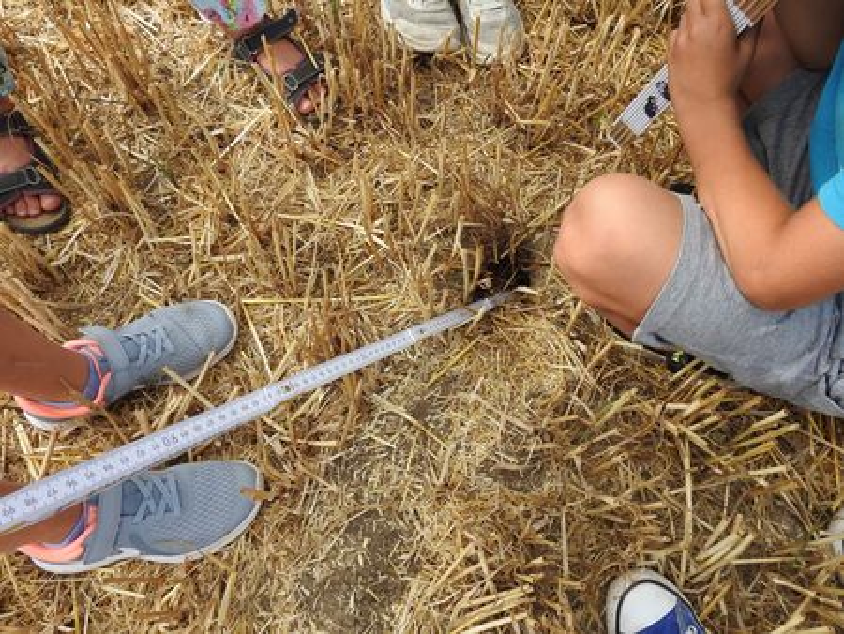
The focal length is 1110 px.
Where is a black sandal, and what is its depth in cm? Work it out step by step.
Position in the image: (278, 34)
Edge pixels: (256, 27), (314, 85)
Apparent size = √((314 - 256)² + (85 - 27)²) = 82 px
Actual size ≈ 8.9 cm
Depth = focal length × actual size / apparent size = 1110 × 8.9 / 82 = 120.5 cm
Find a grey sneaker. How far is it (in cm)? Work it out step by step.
Position in the image: (160, 518)
Edge pixels: (32, 559), (261, 484)
Apparent size = √((261 - 32)² + (559 - 484)²) = 241 px
Actual size ≈ 21.8 cm
Depth = focal length × actual size / apparent size = 1110 × 21.8 / 241 = 100.4 cm
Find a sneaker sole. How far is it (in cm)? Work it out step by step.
Position in the image: (164, 558)
Edge pixels: (42, 569), (257, 513)
Apparent size = √((257 - 42)² + (569 - 513)²) = 222 px
Actual size ≈ 19.4 cm
Depth = focal length × actual size / apparent size = 1110 × 19.4 / 222 = 97.0 cm
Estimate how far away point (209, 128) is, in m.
1.226
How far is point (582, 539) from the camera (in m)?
1.018
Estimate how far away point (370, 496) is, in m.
1.044
